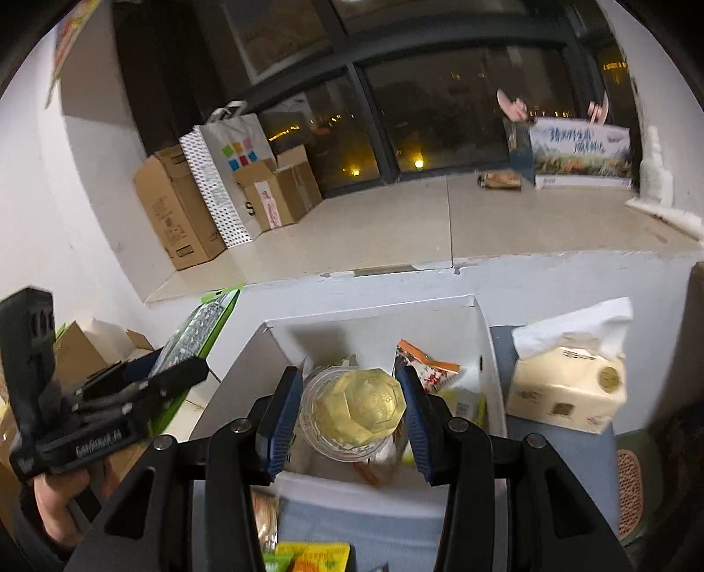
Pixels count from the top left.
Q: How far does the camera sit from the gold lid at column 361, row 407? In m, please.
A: 0.115m
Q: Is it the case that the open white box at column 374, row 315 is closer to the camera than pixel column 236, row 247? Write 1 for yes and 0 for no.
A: 1
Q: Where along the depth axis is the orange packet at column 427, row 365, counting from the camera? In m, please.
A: 0.287m
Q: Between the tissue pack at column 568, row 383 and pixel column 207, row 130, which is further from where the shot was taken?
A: pixel column 207, row 130
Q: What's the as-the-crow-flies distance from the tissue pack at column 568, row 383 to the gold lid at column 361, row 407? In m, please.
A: 0.216m
